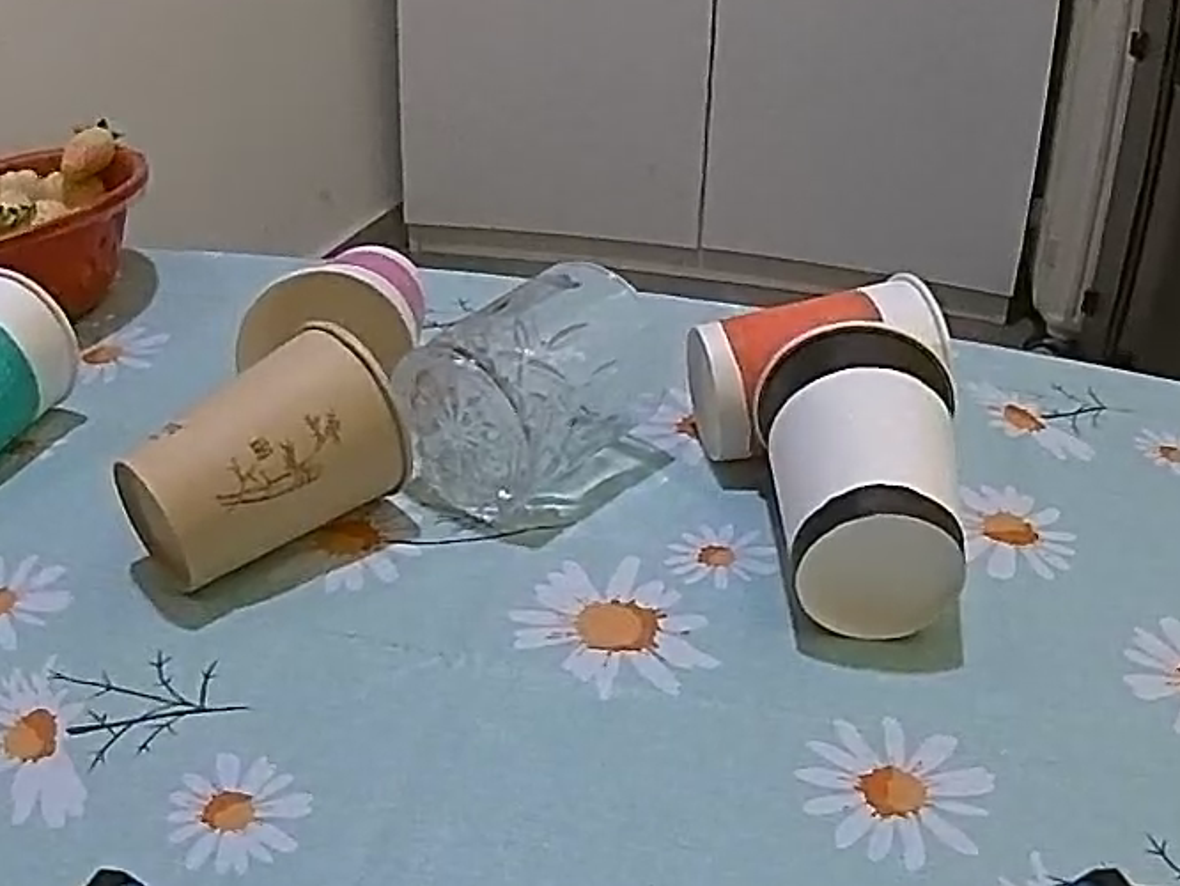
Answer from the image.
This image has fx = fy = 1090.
Which side border of the image, right or left, has less space between it and the brown paper cup at pixel (300, 443)?

Left.

Suppose the black-banded white cup at pixel (851, 403) gets bumped rightward in the photo. Does that move it toward the centre?

No.

If the arm is centered on the black-banded white cup at pixel (851, 403) and needs to be centered on the brown paper cup at pixel (300, 443), does it move left or right in the camera view?

Left.

